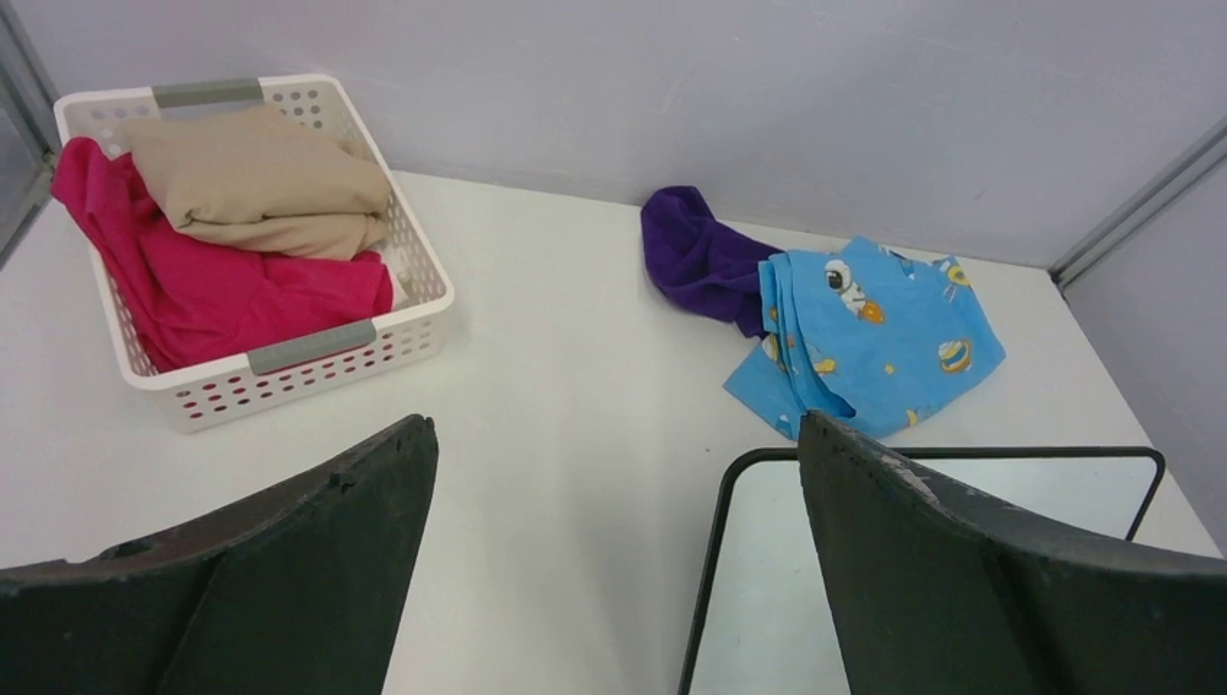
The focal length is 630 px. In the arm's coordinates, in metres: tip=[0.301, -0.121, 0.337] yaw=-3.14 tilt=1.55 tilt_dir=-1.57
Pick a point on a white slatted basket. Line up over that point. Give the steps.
White slatted basket: at (232, 387)
Where the gripper would land: (493, 687)
Gap right in the image ≈ -0.197 m
Gap up in the image ≈ 0.161 m
Image right, in the arm's axes = (cos(yaw), sin(yaw)) = (cos(-3.14), sin(-3.14)) = (-1.000, -0.002)
Image up, in the arm's axes = (-sin(yaw), cos(yaw)) = (0.002, -1.000)
Move = gap right · image right + gap up · image up = -0.197 · (-1.000, -0.002) + 0.161 · (0.002, -1.000) = (0.197, -0.161) m
Goal = tip + move = (0.301, -0.121) + (0.197, -0.161) = (0.498, -0.282) m
Distance to move = √(0.197² + (-0.161)²) = 0.254 m
Already lined up (within 0.02 m)? 0.254 ≥ 0.02, so no
